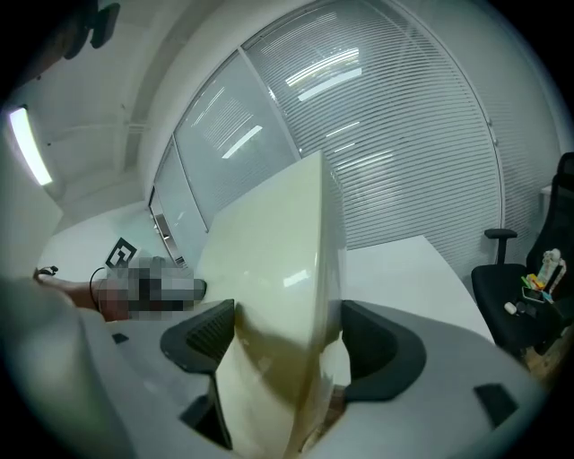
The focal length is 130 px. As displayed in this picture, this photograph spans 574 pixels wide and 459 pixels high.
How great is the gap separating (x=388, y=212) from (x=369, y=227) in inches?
4.87

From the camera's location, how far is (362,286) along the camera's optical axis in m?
0.396

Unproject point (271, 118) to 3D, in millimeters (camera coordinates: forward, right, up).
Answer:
(628, -90, 627)

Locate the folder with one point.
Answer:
(269, 251)

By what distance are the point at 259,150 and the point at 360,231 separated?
2.397 feet

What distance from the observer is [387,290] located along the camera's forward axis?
1.080 feet

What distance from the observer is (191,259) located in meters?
1.613

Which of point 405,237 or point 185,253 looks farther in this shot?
point 185,253

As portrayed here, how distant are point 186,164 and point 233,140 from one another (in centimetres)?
65.5

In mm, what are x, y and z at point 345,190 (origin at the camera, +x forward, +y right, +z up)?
(625, 288, 200)

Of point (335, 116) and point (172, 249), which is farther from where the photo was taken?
point (172, 249)

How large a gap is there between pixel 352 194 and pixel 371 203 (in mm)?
104

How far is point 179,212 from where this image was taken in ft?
4.428

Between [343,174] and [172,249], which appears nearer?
[343,174]

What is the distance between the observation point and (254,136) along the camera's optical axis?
2.313 ft

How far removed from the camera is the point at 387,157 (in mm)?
487

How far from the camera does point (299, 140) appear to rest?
0.626m

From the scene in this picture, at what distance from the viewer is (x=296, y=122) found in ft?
1.947
